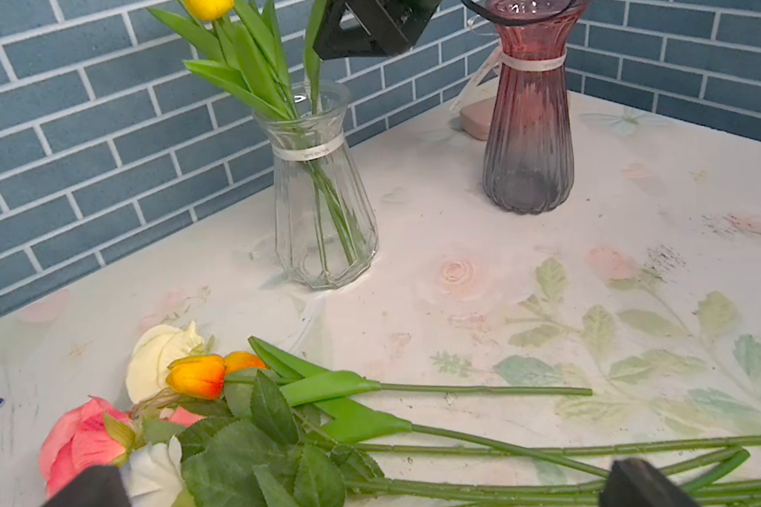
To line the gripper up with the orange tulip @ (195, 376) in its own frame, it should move 12.5 cm to the left and 20.5 cm down.
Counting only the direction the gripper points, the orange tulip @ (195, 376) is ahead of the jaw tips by 21.5 cm.
